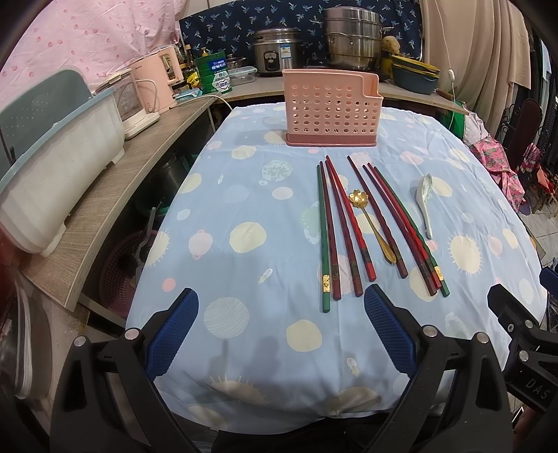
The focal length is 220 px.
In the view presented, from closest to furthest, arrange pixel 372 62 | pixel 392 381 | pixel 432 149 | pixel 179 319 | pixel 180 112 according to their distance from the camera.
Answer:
1. pixel 179 319
2. pixel 392 381
3. pixel 432 149
4. pixel 180 112
5. pixel 372 62

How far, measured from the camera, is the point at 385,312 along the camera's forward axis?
8.5 cm

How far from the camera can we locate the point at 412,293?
19.3 cm

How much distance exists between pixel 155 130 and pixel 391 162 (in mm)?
583

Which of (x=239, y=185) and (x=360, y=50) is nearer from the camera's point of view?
(x=239, y=185)

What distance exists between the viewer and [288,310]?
0.200 meters

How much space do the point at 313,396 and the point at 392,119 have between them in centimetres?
62.5

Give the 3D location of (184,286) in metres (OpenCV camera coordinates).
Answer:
(-0.110, 0.071, 0.225)

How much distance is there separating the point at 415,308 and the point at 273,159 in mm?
313

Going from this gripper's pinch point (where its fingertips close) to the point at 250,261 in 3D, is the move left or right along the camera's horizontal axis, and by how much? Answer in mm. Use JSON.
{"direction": "left", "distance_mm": 32}

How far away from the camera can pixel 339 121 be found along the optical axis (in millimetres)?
347

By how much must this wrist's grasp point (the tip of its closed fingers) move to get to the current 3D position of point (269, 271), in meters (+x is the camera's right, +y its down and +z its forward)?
(-0.011, 0.014, 0.099)

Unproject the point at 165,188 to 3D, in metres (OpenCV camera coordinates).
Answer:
(-0.368, -0.122, 0.616)

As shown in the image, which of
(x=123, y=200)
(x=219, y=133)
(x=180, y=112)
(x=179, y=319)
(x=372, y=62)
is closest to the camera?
(x=179, y=319)

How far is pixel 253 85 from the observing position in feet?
2.476

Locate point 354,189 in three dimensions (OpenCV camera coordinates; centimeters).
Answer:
(11.1, -5.5, 30.4)

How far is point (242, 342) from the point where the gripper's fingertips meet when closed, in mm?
98

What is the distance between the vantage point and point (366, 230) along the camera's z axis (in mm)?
254

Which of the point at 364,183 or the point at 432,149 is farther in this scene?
the point at 432,149

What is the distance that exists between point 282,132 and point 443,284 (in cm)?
40.6

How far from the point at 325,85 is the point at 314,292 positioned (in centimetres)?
31.7

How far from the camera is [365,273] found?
0.218 meters

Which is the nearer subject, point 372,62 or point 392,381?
point 392,381

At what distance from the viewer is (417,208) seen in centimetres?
26.8

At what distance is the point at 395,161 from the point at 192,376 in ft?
1.437

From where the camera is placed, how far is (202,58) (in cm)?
57.7

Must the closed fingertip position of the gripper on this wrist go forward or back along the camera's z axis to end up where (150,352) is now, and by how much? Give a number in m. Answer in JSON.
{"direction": "back", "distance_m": 0.071}
